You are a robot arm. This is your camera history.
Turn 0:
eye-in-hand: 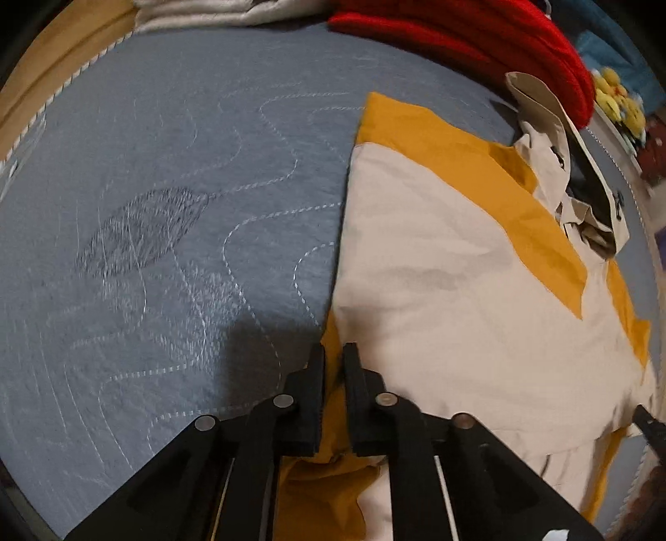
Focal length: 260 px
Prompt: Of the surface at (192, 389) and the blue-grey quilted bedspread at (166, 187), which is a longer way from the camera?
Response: blue-grey quilted bedspread at (166, 187)

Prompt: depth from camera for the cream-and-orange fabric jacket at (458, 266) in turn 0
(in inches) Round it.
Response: 6

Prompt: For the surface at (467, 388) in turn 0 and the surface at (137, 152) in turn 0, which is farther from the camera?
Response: surface at (137, 152) in turn 0

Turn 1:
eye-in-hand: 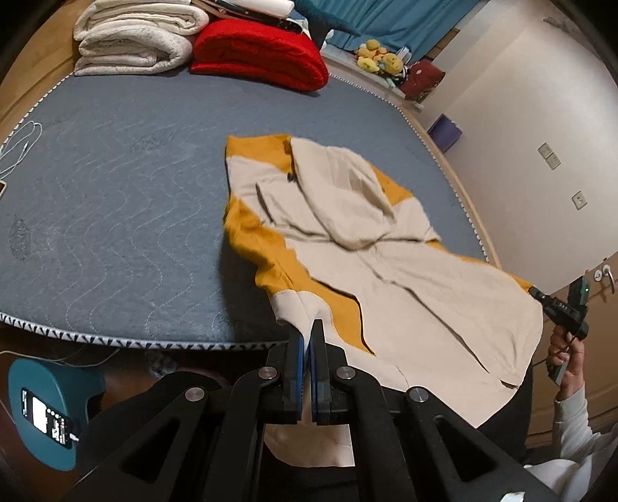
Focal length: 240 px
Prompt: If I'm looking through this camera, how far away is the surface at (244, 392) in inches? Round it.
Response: 3

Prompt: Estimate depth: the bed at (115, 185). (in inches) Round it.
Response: 13

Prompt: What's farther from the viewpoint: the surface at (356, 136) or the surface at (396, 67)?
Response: surface at (396, 67)

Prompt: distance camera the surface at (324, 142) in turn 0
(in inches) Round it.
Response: 8

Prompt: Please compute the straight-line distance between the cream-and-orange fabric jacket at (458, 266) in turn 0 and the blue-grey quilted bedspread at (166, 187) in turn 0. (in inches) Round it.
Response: 9

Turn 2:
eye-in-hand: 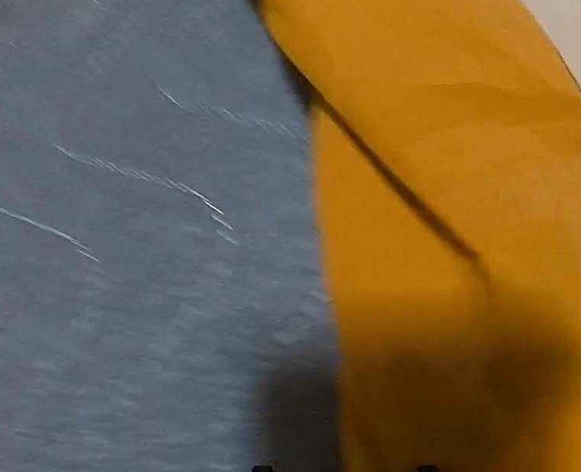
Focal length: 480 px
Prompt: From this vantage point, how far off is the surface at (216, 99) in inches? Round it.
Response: 8

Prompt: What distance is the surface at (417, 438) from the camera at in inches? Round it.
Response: 5

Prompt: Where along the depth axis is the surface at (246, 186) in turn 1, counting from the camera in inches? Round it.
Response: 18

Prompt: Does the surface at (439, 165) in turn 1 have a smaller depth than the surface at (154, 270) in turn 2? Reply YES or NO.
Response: NO

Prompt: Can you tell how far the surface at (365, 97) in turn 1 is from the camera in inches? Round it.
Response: 49

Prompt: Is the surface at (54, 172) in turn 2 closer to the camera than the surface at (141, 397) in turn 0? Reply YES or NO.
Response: NO

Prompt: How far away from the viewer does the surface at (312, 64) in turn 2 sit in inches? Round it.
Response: 6

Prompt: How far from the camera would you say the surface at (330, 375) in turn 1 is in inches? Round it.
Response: 3

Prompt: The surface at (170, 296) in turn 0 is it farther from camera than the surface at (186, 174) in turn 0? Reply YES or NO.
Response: NO

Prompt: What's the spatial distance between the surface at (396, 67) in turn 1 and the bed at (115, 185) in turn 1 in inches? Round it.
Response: 72

